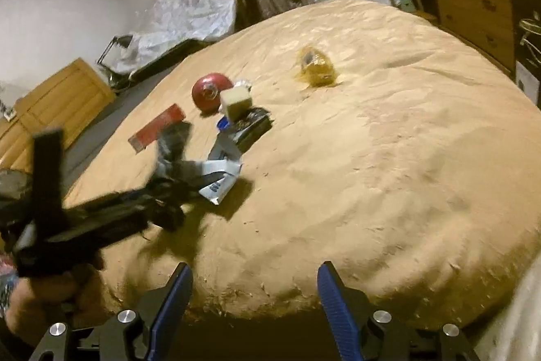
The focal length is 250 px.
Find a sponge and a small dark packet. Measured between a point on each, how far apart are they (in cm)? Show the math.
Sponge: at (235, 100), depth ≈ 31.9 cm
Small dark packet: at (240, 135), depth ≈ 30.3 cm
Difference in the image plane ≈ 5.5 cm
Depth difference = 31.9 − 30.3 = 1.6 cm
Total distance = √(difference in the image plane² + depth difference²) = √(5.5² + 1.6²) = 5.7 cm
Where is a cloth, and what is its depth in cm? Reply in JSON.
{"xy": [422, 174], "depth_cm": 17.1}
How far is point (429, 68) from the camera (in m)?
0.25
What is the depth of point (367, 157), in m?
0.21
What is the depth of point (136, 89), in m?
1.37
